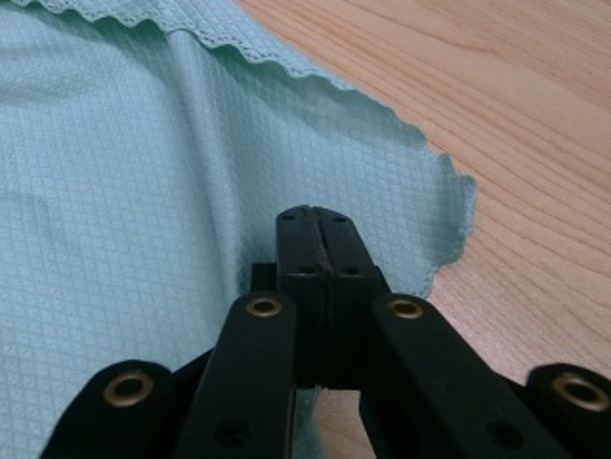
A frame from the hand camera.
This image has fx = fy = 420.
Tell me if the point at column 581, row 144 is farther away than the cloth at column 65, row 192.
yes
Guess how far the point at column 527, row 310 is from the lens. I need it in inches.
4.6 in
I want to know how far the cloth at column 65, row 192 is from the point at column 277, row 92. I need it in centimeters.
6.6 cm
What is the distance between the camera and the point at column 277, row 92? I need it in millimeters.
115 mm
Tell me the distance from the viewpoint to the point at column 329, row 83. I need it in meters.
0.114 m
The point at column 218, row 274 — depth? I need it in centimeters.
10.4 cm
